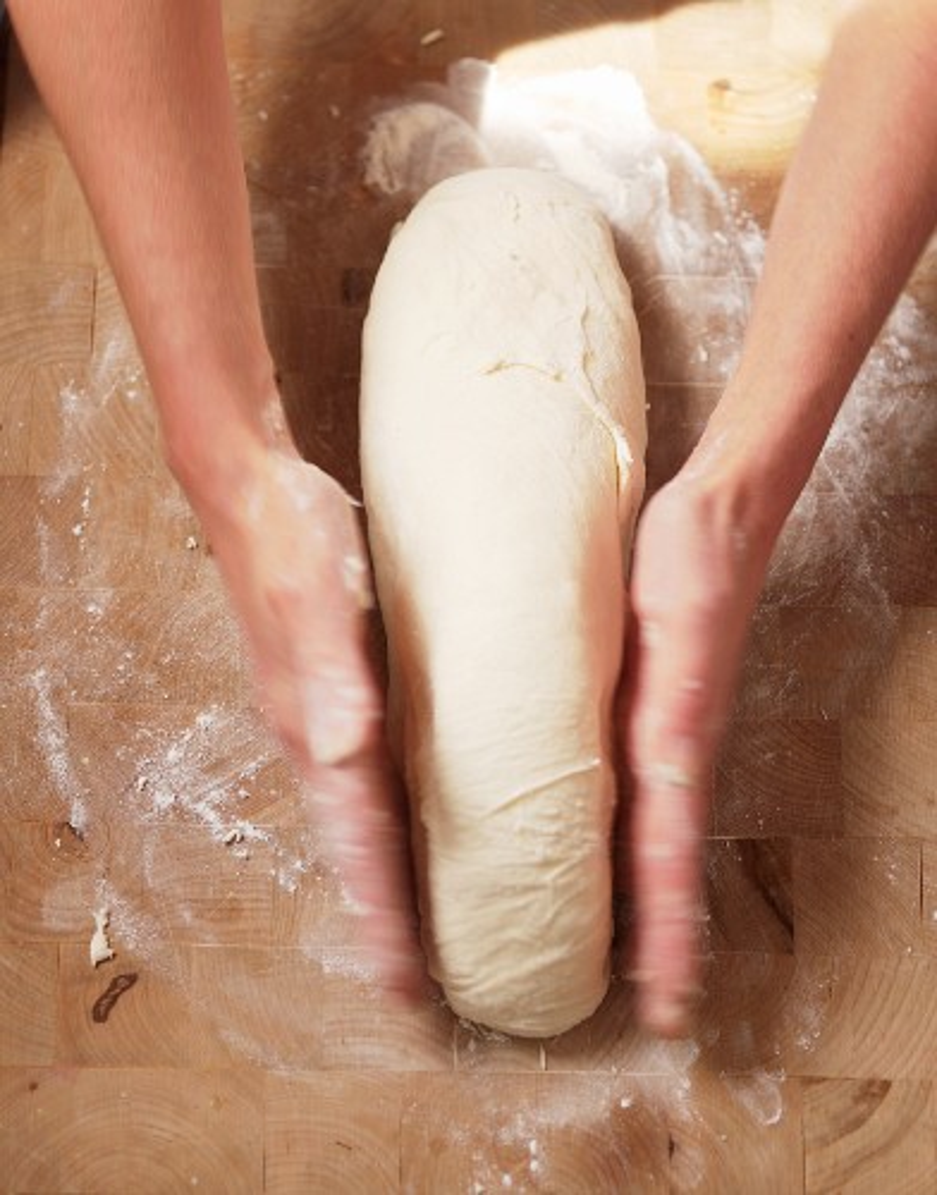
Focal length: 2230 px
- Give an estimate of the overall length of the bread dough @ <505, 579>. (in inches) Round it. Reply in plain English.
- The span of the bread dough @ <505, 579> along its longest direction is 11 inches.
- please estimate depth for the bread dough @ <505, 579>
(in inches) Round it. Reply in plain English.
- The range from the camera to the bread dough @ <505, 579> is 28 inches.
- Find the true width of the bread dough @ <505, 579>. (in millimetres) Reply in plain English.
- Width-wise, the bread dough @ <505, 579> comes in at 81 millimetres.
